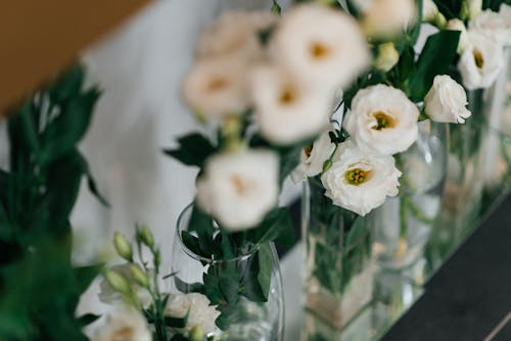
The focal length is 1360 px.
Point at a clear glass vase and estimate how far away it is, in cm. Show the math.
Location: (335, 257)
Endpoints: (317, 178), (345, 326)
Span in pixels = sqrt((345 - 317)^2 + (326 - 178)^2) = 151 px
Physical span ≈ 14.9 cm
Distance = focal length * physical span / span in pixels = 1360 * 14.9 / 151 = 134.2 cm
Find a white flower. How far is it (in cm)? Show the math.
Location: (320, 46)
Endpoints: (276, 29), (367, 64)
Span in pixels = sqrt((367 - 276)^2 + (64 - 29)^2) = 97 px
Physical span ≈ 6.3 cm
Distance = focal length * physical span / span in pixels = 1360 * 6.3 / 97 = 88.3 cm
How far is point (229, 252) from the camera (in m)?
1.12
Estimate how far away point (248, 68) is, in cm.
88.9
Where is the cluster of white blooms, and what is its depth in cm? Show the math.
Location: (272, 92)
Endpoints: (213, 214), (313, 4)
Span in pixels = sqrt((313 - 213)^2 + (214 - 4)^2) = 233 px
Physical span ≈ 15.2 cm
Distance = focal length * physical span / span in pixels = 1360 * 15.2 / 233 = 88.7 cm
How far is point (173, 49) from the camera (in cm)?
128.5
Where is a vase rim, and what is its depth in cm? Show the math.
Location: (198, 256)
Endpoints: (176, 227), (245, 259)
Span in pixels = sqrt((245 - 176)^2 + (259 - 227)^2) = 76 px
Physical span ≈ 6.6 cm
Distance = focal length * physical span / span in pixels = 1360 * 6.6 / 76 = 118.1 cm
